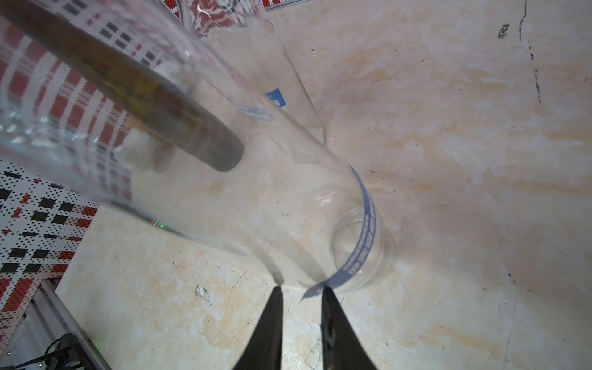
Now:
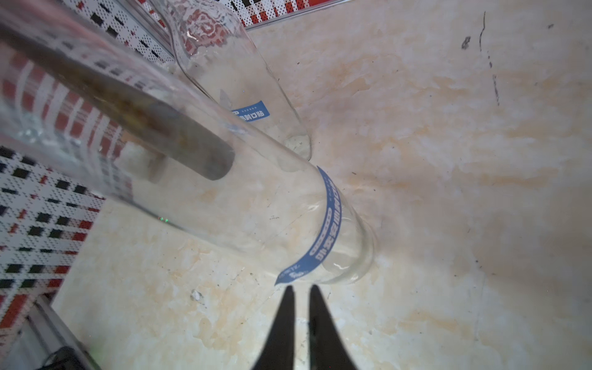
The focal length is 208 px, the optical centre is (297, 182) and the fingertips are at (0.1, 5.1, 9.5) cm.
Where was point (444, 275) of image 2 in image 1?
[471, 287]
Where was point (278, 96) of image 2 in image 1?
[294, 83]
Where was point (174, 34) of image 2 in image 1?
[183, 9]
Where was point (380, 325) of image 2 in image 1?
[397, 337]
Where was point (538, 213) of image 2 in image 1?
[583, 225]
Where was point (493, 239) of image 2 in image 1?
[529, 252]
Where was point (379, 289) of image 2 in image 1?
[398, 298]
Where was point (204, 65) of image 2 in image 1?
[216, 46]
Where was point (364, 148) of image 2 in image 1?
[383, 144]
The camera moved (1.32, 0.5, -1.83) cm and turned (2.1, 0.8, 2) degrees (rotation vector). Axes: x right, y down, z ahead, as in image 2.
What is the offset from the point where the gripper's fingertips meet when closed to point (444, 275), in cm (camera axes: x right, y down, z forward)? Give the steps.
Match in image 1: (471, 287)
Lens distortion: small
Without the rotation = (471, 287) rotated by (-2.1, -0.8, -2) degrees = (473, 289)
Parallax in x = 473 - 444 = 29 px
Pixels from centre = 473 - 297 = 176 px
Depth = (focal length * move right - pixels from centre * move ahead) / parallax = (208 * 1.32 - 176 * (-1.83)) / 29 = (274.56 - (-322.08)) / 29 = 596.64 / 29 = 20.6 cm
Right of the camera ≈ 14.5 cm
Down from the camera ≈ 8.7 cm
Offset = (right, down, depth) - fingertips = (14.5, 8.7, 20.6) - (0.1, 5.1, 9.5) = (14.4, 3.6, 11.1) cm
Is that point where the fingertips would close? no
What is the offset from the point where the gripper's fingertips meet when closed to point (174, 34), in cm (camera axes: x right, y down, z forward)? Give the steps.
Match in image 1: (183, 9)
Lens distortion: small, but non-square pixels can throw off triangulation
Depth ≈ 16.1 cm
Right of the camera ≈ -9.6 cm
Down from the camera ≈ -10.7 cm
Offset = (right, down, depth) - fingertips = (-9.6, -10.7, 16.1) - (0.1, 5.1, 9.5) = (-9.7, -15.8, 6.6) cm
Is that point where the fingertips would close? no
